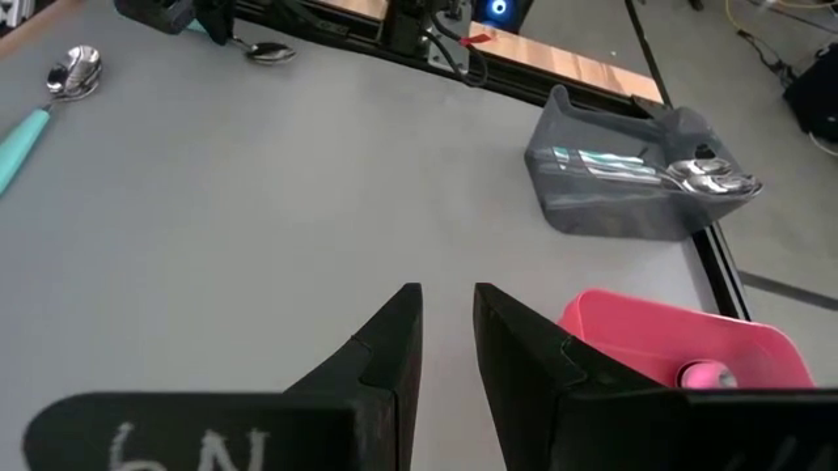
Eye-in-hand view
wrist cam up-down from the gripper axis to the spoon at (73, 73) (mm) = up: 55
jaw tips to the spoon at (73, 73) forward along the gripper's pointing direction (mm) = 297
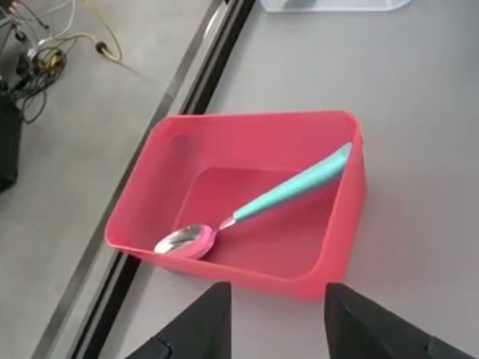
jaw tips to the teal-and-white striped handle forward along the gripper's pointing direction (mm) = 207
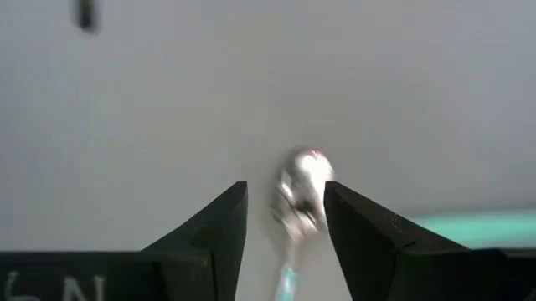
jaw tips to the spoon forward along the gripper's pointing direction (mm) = 65
